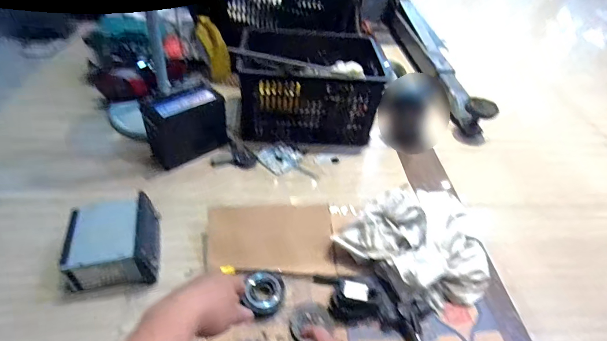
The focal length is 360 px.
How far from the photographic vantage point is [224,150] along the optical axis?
1279mm

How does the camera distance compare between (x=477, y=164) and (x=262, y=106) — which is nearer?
(x=262, y=106)

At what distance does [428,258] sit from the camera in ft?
2.973

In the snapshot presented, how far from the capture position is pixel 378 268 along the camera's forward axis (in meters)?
0.925

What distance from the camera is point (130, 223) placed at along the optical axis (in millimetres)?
874

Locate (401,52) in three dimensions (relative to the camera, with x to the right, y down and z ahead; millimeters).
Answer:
(545, -657, 2003)

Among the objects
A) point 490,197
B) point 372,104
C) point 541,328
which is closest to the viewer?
point 541,328

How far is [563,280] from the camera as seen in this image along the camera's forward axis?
1.041m

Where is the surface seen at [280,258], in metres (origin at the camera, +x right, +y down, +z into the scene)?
(-0.062, 0.236, 0.971)

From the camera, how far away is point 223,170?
119.5 centimetres

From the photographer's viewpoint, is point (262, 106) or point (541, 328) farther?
point (262, 106)

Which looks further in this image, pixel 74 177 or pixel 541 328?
pixel 74 177

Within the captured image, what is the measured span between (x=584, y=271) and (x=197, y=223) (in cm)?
112.8

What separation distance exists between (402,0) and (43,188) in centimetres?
202.1

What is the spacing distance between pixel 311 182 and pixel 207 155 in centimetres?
37.7

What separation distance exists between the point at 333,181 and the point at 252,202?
0.930 feet

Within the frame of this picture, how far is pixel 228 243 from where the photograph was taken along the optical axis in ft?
3.136

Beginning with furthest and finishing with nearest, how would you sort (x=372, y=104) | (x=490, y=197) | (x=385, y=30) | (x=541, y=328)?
(x=385, y=30), (x=490, y=197), (x=372, y=104), (x=541, y=328)

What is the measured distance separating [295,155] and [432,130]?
0.621 metres

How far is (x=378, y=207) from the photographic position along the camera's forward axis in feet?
3.315

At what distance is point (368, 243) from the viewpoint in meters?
0.946

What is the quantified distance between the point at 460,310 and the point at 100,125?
1407 mm

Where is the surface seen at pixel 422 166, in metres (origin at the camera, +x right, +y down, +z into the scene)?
(0.428, -0.013, 1.293)
